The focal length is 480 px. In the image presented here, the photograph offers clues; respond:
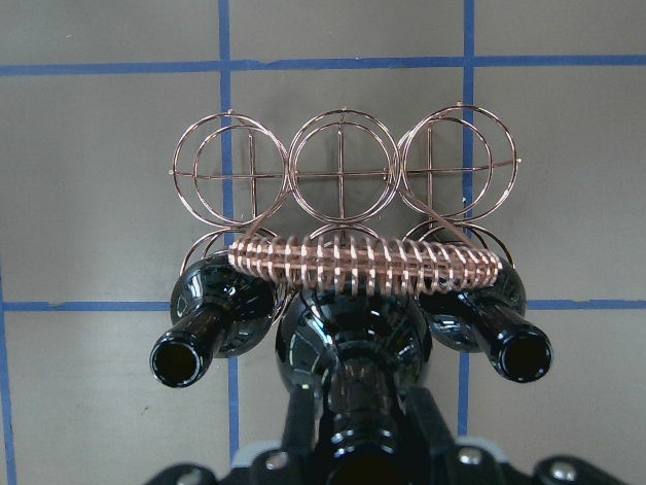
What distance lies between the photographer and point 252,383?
498mm

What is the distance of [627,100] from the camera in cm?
45.5

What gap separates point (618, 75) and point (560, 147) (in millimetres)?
87

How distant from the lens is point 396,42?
45.7cm

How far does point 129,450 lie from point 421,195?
1.341 feet

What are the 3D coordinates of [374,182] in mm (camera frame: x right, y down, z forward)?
(52, -60, 473)

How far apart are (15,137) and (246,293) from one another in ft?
1.115

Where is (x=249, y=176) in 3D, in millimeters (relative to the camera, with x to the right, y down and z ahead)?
(-73, -66, 473)

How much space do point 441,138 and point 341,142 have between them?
0.099m

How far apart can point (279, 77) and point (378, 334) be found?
34.7 centimetres

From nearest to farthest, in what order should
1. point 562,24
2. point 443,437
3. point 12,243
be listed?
point 443,437
point 562,24
point 12,243

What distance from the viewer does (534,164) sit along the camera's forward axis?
46.5 centimetres

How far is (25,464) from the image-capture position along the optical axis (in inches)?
20.31

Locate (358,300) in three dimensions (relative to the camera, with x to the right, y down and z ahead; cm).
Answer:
(1.5, 2.4, 19.8)

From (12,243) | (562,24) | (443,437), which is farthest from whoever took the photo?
(12,243)

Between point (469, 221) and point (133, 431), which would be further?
point (133, 431)

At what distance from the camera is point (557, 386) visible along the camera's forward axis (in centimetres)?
48.7

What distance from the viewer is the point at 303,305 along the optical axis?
0.681 ft

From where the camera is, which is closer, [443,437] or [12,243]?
[443,437]

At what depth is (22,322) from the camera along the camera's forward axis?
49.9cm

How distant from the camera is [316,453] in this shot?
0.385ft

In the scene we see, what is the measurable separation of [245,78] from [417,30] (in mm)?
173

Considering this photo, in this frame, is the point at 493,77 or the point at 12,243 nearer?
the point at 493,77
